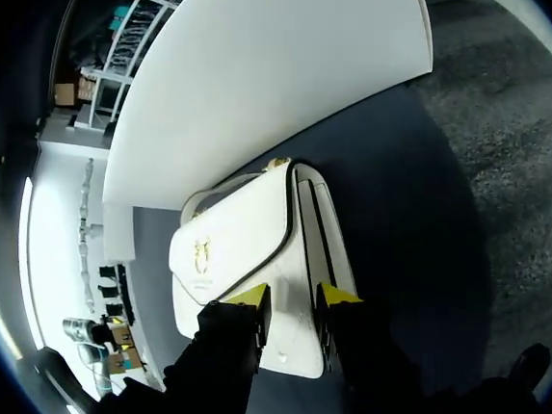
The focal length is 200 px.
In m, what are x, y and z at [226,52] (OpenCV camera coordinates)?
(-0.029, -0.086, 0.088)

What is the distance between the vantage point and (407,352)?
0.096 meters

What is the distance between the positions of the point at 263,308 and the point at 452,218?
12.4cm

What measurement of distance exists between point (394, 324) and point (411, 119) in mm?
149

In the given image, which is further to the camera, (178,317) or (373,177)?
(178,317)

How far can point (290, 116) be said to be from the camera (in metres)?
0.158

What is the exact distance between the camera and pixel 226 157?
0.673ft

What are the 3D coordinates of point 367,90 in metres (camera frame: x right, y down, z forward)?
(0.072, -0.094, 0.133)

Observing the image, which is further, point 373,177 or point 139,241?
point 139,241

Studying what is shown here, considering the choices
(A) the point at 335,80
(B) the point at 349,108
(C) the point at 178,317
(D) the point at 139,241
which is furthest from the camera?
(D) the point at 139,241

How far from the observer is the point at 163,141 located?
0.151 metres

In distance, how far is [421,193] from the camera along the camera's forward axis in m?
0.108

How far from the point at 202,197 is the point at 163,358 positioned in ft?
2.289

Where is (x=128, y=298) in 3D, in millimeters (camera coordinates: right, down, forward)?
(-1552, 939, 1546)

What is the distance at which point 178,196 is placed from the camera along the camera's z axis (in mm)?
271

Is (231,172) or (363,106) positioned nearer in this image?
(363,106)

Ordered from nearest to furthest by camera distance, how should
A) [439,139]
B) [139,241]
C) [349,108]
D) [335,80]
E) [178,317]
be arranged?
[439,139]
[335,80]
[349,108]
[178,317]
[139,241]

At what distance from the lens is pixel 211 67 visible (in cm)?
9.6

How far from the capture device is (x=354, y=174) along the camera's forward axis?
0.466ft

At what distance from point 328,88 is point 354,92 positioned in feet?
0.079

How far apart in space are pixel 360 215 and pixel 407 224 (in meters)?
0.035

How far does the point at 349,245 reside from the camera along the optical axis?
0.461 ft

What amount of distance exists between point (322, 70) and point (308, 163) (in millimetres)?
79
